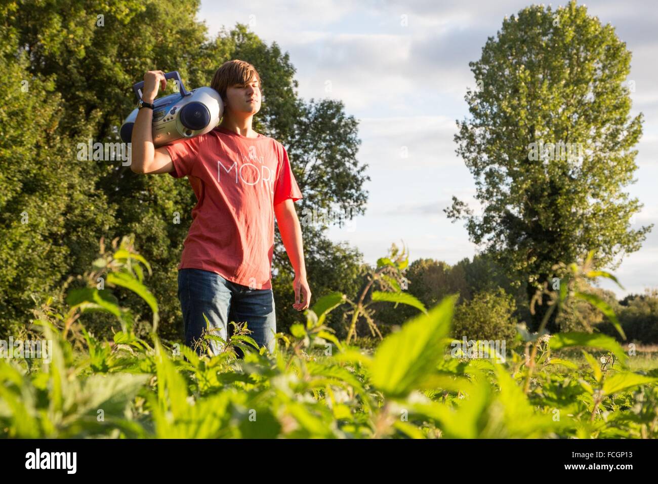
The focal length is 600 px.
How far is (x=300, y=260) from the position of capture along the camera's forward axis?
3512mm

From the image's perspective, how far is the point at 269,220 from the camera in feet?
11.7

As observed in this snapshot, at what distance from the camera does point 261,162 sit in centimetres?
357

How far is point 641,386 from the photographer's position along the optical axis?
1.35 metres

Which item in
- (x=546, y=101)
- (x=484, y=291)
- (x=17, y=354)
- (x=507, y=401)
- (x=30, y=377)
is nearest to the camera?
(x=507, y=401)

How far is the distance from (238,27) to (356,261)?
1135 centimetres

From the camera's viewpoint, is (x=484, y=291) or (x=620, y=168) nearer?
(x=620, y=168)

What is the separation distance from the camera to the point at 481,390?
60 cm

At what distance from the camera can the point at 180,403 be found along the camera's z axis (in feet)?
2.23

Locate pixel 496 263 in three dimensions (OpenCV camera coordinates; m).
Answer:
(7.36, 0.95, 26.30)

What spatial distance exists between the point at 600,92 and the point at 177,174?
26.3m

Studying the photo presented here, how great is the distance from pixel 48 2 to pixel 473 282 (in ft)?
121

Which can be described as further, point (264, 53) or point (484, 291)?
point (484, 291)

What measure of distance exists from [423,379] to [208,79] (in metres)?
23.0

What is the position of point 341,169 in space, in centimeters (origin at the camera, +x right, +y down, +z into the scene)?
(51, -299, 2481)

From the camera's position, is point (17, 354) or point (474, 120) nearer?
point (17, 354)

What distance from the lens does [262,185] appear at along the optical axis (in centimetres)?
352

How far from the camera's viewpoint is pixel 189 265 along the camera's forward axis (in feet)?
10.7

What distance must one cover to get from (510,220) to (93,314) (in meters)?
16.9

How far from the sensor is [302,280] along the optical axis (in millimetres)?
3359

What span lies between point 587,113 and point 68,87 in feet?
67.9

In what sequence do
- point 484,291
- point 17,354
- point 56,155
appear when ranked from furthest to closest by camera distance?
point 484,291, point 56,155, point 17,354

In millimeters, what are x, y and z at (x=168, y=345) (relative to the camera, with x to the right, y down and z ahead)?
(-615, 394, 2289)
